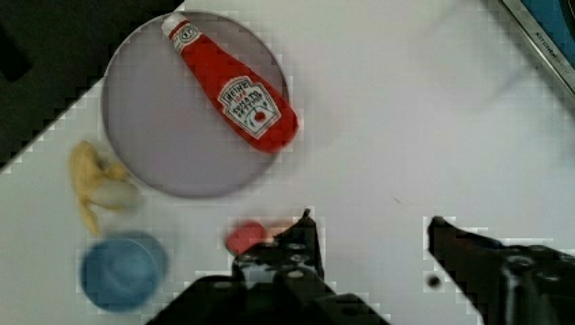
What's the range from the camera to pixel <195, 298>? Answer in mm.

98 millimetres

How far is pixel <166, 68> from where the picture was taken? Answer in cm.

55 centimetres

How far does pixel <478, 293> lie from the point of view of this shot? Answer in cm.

14 centimetres

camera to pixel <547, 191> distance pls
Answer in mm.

572 millimetres

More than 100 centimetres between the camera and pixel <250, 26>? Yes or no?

No

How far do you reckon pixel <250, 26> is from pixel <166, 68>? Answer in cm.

12 centimetres

